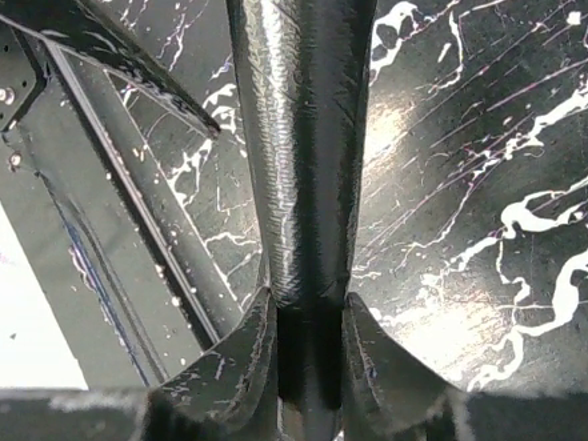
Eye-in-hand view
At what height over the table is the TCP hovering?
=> I'd estimate 15.7 cm.
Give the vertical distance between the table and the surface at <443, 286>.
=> Its height is 0.0 cm.
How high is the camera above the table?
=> The camera is at 28.9 cm.
